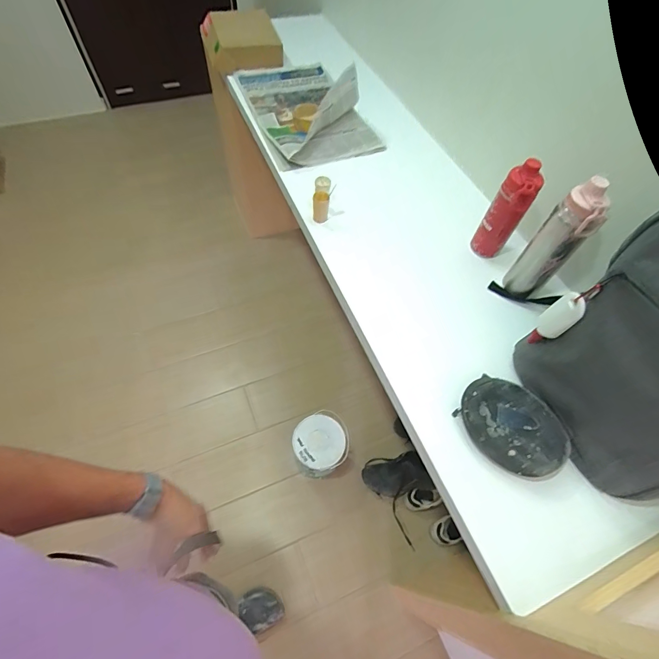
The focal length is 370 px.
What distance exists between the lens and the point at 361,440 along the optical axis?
1440 millimetres

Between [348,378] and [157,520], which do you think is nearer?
[157,520]

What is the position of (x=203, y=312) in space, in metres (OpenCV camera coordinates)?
(-0.555, -0.075, 1.625)

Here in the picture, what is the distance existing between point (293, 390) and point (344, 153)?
902 mm

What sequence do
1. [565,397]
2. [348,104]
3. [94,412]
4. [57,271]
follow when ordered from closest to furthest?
1. [565,397]
2. [348,104]
3. [94,412]
4. [57,271]

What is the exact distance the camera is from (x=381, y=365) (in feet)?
4.742

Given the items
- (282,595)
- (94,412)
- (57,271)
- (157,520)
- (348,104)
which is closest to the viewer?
(157,520)

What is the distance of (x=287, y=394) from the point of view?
149.8 cm

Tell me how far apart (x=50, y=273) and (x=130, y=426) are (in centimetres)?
94.6

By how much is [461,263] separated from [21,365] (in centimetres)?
172.4

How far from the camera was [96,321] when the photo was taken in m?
1.608

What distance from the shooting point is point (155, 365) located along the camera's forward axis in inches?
59.20

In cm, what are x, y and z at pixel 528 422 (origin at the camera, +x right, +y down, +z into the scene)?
(33.4, 15.6, 61.9)

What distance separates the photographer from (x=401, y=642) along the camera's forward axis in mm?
1086

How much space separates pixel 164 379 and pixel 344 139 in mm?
1109

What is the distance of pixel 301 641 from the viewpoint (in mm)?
1096

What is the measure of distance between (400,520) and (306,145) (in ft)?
3.999

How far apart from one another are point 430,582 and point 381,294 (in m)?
0.952

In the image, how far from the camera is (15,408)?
1306 mm

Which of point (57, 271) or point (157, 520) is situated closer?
point (157, 520)

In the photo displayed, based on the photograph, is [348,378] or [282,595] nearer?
[282,595]

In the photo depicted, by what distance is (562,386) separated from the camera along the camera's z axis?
597mm

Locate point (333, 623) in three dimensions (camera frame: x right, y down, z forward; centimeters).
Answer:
(1.3, 89.2, 111.8)
